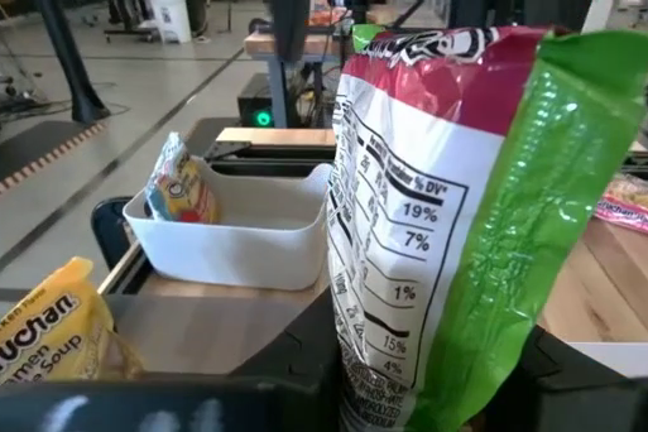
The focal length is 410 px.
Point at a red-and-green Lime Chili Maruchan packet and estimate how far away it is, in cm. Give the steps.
Pixel: (468, 228)
Edge pixels: (484, 406), (496, 27)
Apparent size = √((496 − 484)² + (406 − 27)²) = 379 px
True size ≈ 5.6 cm
Depth = focal length × true size / apparent size = 410 × 5.6 / 379 = 6.1 cm
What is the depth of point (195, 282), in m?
0.42
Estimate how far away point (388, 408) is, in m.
0.07
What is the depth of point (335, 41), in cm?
146.6
